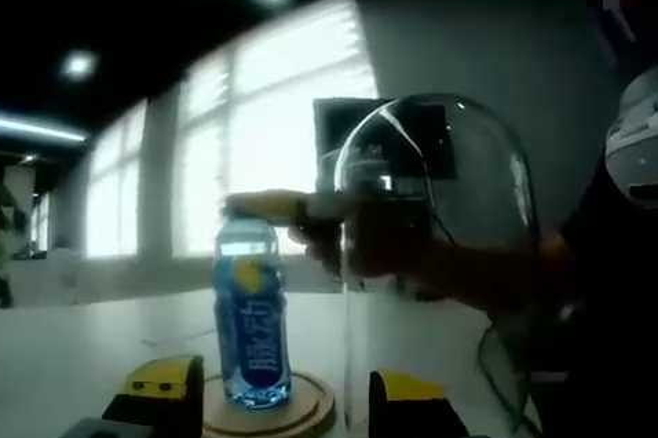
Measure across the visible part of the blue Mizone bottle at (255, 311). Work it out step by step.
True size ≈ 6.5 cm
Edges: (215, 314), (284, 309)
Size in the image = √((284 - 215)² + (314 - 309)²) = 69 px
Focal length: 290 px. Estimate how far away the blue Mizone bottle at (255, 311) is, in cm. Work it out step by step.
Depth = focal length × true size / size in the image = 290 × 6.5 / 69 = 27.3 cm
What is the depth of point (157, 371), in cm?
9.0
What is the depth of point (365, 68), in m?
1.571
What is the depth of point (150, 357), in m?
0.425
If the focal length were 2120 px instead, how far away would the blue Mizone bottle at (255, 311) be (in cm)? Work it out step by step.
Depth = focal length × true size / size in the image = 2120 × 6.5 / 69 = 199.7 cm
